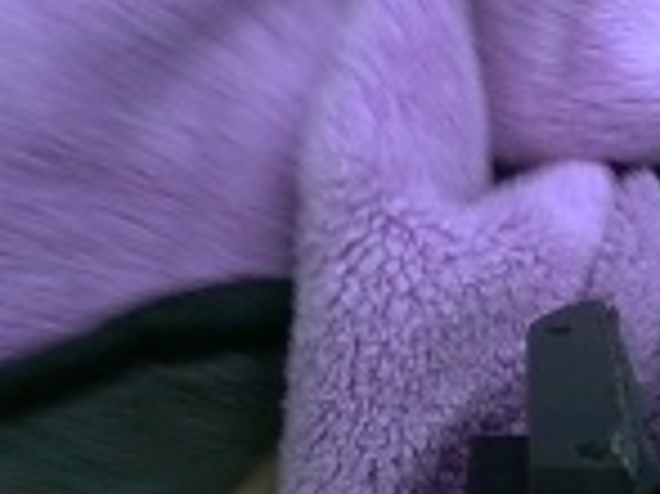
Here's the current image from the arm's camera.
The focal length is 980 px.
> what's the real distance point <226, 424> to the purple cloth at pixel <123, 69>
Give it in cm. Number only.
6
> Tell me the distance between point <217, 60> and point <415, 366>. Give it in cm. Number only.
6
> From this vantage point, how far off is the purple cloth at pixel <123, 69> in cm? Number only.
15
